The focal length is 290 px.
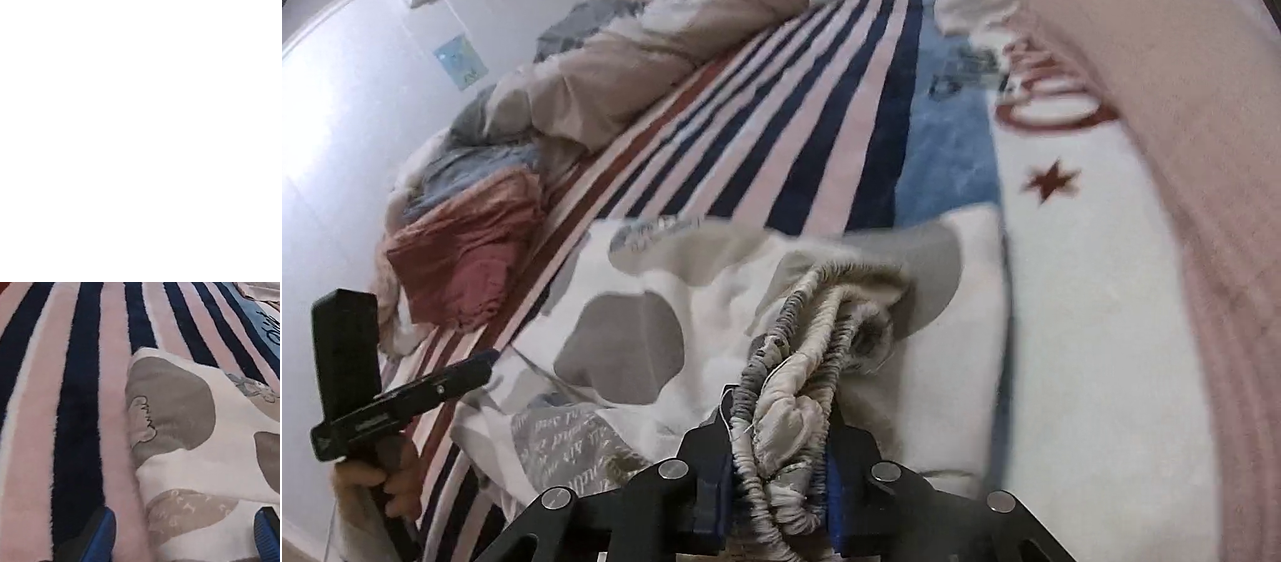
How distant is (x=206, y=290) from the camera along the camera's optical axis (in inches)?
20.65

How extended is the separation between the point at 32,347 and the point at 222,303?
383 millimetres

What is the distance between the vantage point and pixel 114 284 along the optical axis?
16.77 inches

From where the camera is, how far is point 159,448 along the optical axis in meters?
0.167

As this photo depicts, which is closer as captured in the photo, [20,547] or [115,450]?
[20,547]

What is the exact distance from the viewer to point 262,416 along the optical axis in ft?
0.637

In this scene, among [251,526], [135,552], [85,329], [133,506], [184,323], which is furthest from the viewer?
[184,323]

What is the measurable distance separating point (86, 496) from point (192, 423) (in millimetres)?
80

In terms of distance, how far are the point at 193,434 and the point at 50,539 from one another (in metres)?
0.104

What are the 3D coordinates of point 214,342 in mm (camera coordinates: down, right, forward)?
(-108, 98, 369)

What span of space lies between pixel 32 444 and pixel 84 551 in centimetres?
11.4

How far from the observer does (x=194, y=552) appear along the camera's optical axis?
11.9cm

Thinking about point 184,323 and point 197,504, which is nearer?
point 197,504

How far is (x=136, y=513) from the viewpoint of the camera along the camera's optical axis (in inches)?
6.71

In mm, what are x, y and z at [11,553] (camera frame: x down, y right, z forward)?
(68, -72, 132)

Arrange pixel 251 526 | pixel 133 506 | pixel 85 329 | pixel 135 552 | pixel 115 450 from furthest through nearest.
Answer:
pixel 85 329
pixel 115 450
pixel 133 506
pixel 135 552
pixel 251 526

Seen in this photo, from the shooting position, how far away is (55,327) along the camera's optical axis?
0.294 m

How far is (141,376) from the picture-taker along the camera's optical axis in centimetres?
20.3

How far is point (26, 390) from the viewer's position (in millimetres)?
219

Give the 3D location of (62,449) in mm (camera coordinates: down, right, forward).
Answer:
(18, -53, 189)

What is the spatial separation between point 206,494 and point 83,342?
0.685ft

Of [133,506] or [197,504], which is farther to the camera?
[133,506]

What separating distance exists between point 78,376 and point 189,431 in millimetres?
121
